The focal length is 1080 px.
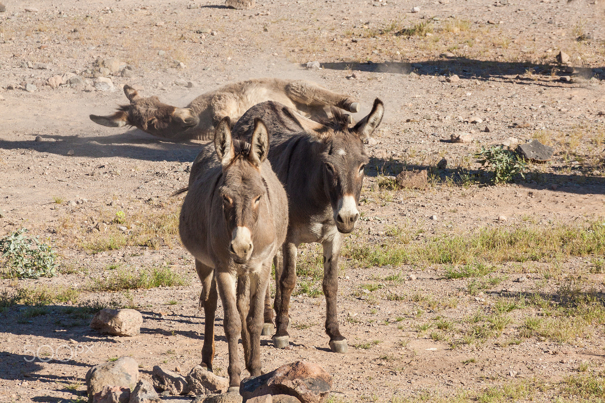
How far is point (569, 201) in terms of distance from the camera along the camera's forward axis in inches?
717

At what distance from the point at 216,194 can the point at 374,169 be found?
13226mm

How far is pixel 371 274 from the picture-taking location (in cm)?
1367

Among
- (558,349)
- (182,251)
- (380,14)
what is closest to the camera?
(558,349)

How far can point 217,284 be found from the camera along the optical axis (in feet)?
28.6

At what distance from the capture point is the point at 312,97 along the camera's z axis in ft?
67.5

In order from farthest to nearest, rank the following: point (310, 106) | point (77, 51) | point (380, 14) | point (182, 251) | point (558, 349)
point (380, 14) → point (77, 51) → point (310, 106) → point (182, 251) → point (558, 349)

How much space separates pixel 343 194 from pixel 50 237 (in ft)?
25.6

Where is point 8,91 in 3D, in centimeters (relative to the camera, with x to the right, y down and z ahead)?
(-778, -291, 2864)

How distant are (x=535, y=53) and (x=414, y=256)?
20.7 metres

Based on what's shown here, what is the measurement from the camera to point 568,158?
70.4 ft

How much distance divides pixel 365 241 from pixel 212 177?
7.06m

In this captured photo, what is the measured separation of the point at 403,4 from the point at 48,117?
1874 centimetres

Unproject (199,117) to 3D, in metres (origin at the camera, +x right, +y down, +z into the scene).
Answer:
(-2.28, -1.87, 24.03)

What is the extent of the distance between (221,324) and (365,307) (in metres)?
1.70

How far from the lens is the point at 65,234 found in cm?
1602

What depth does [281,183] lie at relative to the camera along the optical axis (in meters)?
10.3

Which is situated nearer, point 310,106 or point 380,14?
point 310,106

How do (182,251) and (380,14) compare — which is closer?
(182,251)

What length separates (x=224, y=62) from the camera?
32406 millimetres

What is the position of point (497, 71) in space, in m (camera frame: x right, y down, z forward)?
(5.63, -3.76, 31.25)

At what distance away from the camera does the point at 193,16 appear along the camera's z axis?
39594mm
